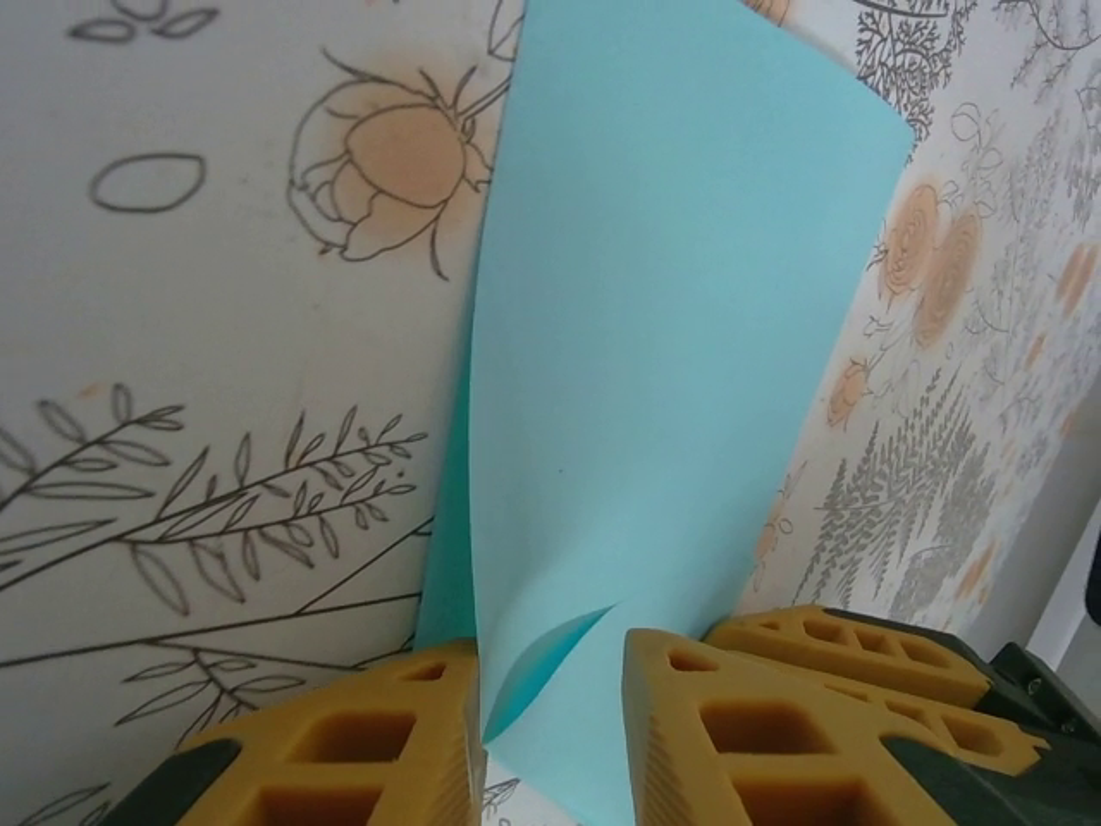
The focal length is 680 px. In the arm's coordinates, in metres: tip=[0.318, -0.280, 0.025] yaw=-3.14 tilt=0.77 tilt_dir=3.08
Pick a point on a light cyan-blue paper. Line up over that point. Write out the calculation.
Light cyan-blue paper: at (697, 172)
Spot straight below the gripper: (495, 616)
Offset right in the picture ≈ 0.041 m
Offset up in the picture ≈ 0.059 m
Picture right, in the arm's axes = (cos(yaw), sin(yaw)) = (cos(-3.14), sin(-3.14)) = (-1.000, -0.002)
Picture up, in the arm's axes = (-sin(yaw), cos(yaw)) = (0.002, -1.000)
Move = offset right * picture right + offset up * picture up = 0.041 * (-1.000, -0.002) + 0.059 * (0.002, -1.000) = (-0.041, -0.059) m
New position = tip + move = (0.318, -0.280) + (-0.041, -0.059) = (0.277, -0.339) m
Distance to move = sqrt((-0.041)^2 + (-0.059)^2) = 0.072 m
Lined up before the move (within 0.02 m)? 0.072 >= 0.02, so no
